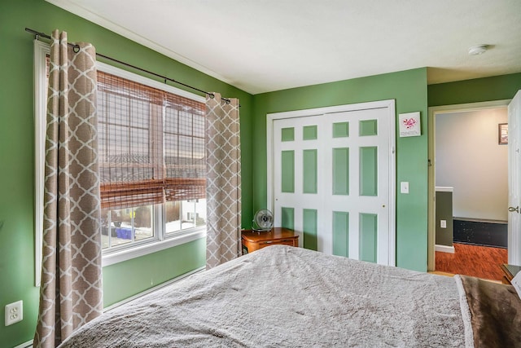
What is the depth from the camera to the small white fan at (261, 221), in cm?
354.3
